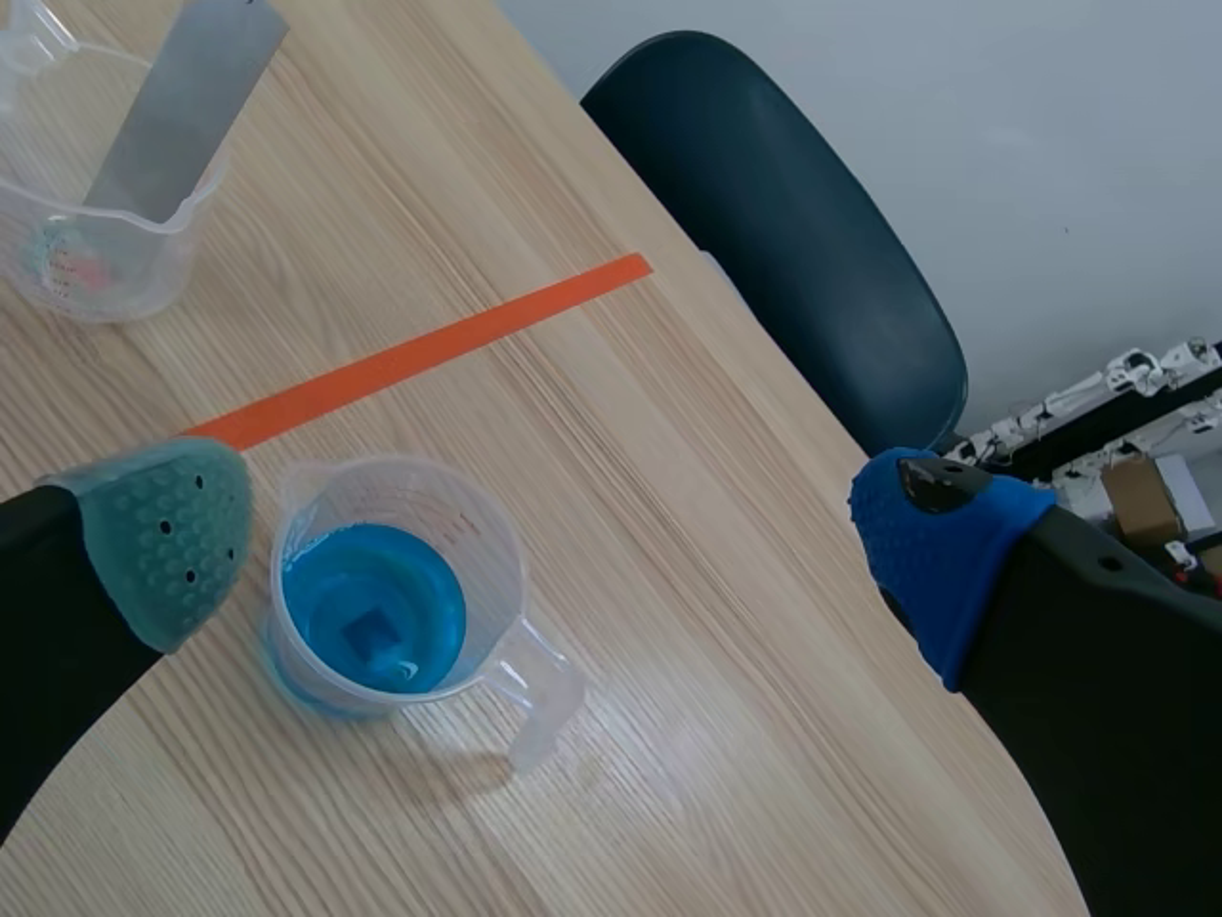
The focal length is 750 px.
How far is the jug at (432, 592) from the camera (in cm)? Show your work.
Real span ~ 9.0 cm
Opposite edges: (397, 710), (467, 479)
Span in pixels = sqrt((467 - 397)**2 + (710 - 479)**2) = 241 px
Depth = focal length * real span / span in pixels = 750 * 9.0 / 241 = 28.0 cm
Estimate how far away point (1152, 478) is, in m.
1.909
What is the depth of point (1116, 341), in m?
1.572
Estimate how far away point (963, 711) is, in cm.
51.5
